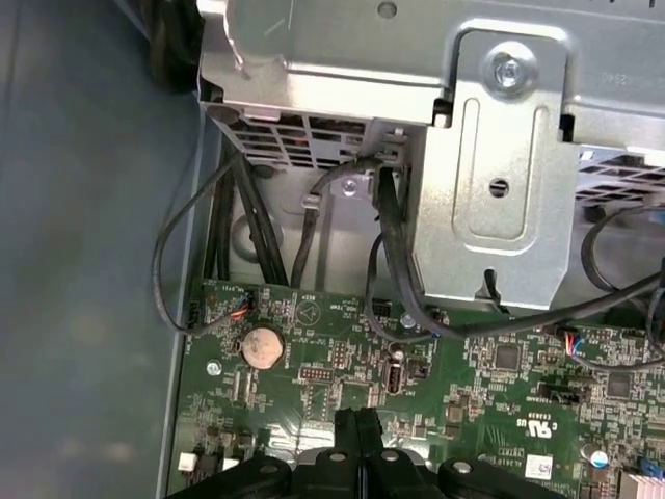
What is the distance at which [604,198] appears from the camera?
0.660 ft

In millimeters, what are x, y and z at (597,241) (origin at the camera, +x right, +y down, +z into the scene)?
(145, -7, 222)

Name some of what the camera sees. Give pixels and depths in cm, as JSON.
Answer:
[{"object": "metal drive cage", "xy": [498, 177], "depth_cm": 12.6}]

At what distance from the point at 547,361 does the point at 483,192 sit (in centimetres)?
12.5

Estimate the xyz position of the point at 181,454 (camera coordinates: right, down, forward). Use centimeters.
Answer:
(-6.9, 9.3, 18.8)

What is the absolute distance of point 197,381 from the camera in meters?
0.208

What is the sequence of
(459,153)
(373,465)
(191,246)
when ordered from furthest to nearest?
(191,246)
(459,153)
(373,465)

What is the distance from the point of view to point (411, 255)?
0.128 metres

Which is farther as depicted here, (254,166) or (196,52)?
(254,166)

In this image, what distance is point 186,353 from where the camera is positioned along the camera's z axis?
20.8 cm

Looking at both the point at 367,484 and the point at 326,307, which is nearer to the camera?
the point at 367,484

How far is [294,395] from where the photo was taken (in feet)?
0.680

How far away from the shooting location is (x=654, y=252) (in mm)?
221

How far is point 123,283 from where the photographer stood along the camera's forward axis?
5.74 inches

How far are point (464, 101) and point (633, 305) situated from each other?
0.168 m

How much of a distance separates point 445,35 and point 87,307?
139 mm

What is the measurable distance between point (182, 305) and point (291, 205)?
0.077 m

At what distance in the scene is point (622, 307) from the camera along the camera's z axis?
8.59 inches
